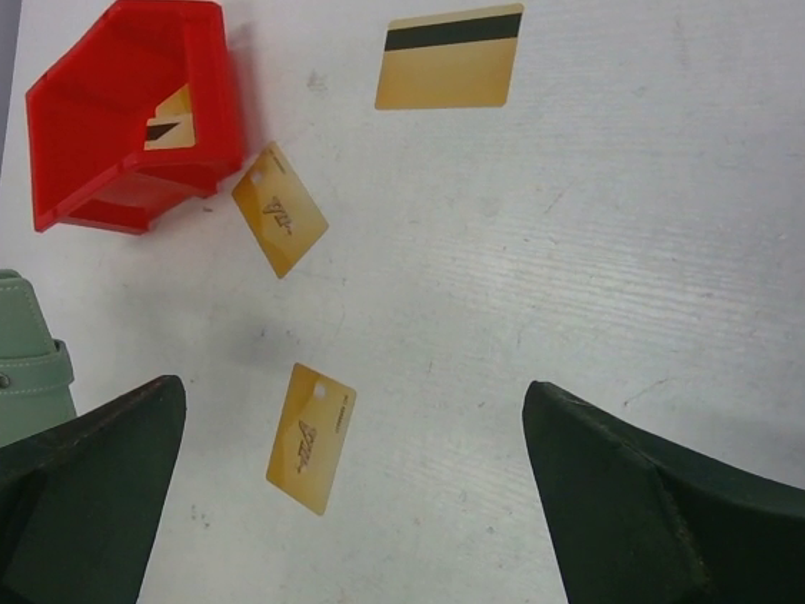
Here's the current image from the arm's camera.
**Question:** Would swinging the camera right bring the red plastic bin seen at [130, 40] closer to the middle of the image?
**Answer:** No.

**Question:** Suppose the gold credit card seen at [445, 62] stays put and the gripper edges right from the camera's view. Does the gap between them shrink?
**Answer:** Yes.

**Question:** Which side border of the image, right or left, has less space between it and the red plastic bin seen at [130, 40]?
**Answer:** Left.

